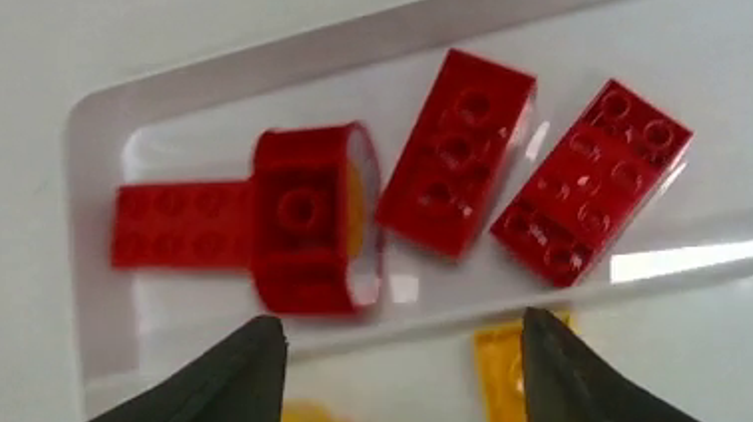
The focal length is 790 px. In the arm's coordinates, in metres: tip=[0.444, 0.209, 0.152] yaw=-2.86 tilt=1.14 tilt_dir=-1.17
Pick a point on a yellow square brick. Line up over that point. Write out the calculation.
Yellow square brick: at (499, 357)
Where the gripper would land: (491, 366)
Gap right in the image ~ 0.002 m
Gap up in the image ~ 0.003 m
Image right, in the arm's axes = (cos(yaw), sin(yaw)) = (cos(-2.86), sin(-2.86)) = (-0.961, -0.278)
Image up, in the arm's axes = (-sin(yaw), cos(yaw)) = (0.278, -0.961)
Move = gap right * image right + gap up * image up = 0.002 * (-0.961, -0.278) + 0.003 * (0.278, -0.961) = (-0.001, -0.003) m
Goal = tip + move = (0.444, 0.209) + (-0.001, -0.003) = (0.443, 0.206) m
Distance to move = sqrt((-0.001)**2 + (-0.003)**2) = 0.003 m
Lined up before the move (within 0.02 m)? 0.003 < 0.02, so yes
